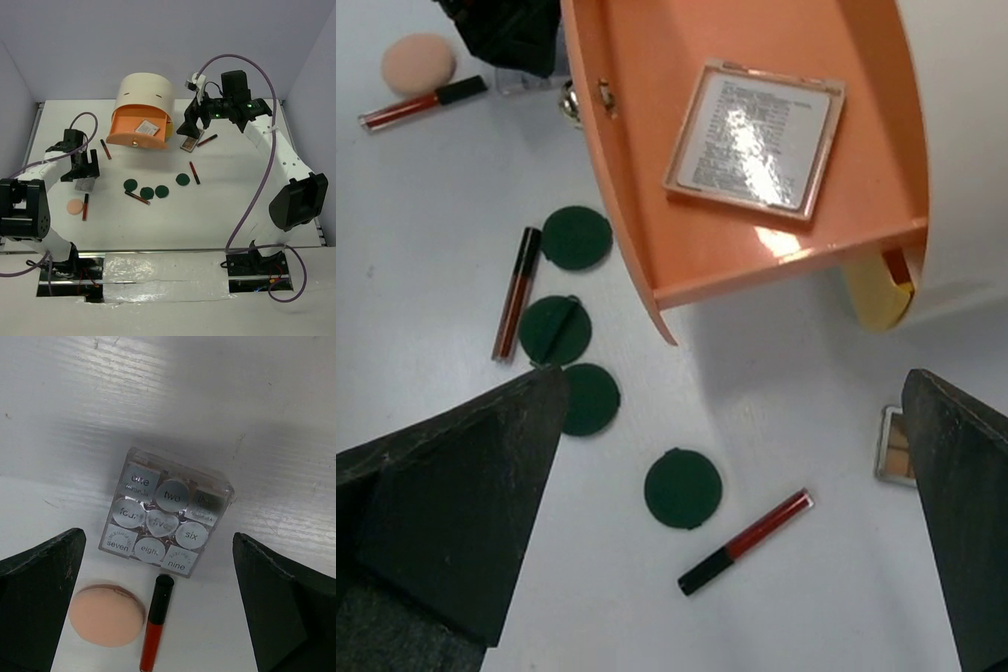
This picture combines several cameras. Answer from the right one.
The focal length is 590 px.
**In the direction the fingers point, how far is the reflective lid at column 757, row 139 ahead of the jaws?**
149 millimetres from the fingertips.

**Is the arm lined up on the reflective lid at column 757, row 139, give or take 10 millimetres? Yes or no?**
No

